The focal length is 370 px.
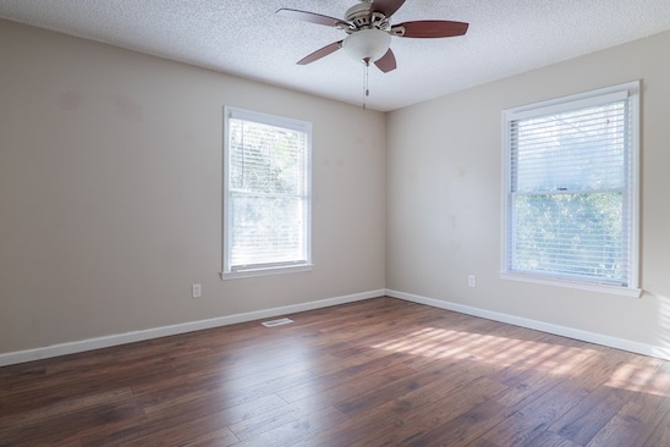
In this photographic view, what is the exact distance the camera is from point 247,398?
2279 mm

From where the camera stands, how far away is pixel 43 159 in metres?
2.76

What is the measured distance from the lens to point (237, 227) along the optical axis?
3869 mm

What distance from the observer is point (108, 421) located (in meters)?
1.99

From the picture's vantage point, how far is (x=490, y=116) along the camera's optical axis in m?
4.14

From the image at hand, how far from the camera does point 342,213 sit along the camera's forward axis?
4.81m

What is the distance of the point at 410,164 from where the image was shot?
499 centimetres

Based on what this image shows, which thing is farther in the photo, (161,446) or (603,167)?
(603,167)

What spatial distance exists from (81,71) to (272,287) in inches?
107

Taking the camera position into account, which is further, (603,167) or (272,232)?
(272,232)

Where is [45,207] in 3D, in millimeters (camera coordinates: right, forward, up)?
(-2290, 2772, 131)

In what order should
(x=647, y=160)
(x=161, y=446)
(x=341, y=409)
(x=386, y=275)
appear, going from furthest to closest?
1. (x=386, y=275)
2. (x=647, y=160)
3. (x=341, y=409)
4. (x=161, y=446)

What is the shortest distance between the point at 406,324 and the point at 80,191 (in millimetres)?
3317

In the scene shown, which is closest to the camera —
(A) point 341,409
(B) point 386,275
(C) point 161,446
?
(C) point 161,446

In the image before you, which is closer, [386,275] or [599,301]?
[599,301]

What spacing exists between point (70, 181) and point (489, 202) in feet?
13.4

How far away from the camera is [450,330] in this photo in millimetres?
3748

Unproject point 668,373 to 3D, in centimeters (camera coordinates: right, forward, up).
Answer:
(242, 283, -109)

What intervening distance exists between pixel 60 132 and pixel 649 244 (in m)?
4.88

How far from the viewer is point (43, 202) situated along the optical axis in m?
2.76

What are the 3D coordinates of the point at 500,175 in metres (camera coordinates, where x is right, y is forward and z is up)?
(1.78, 4.06, 0.52)

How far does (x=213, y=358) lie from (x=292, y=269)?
62.3 inches

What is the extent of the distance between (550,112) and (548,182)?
2.22 feet
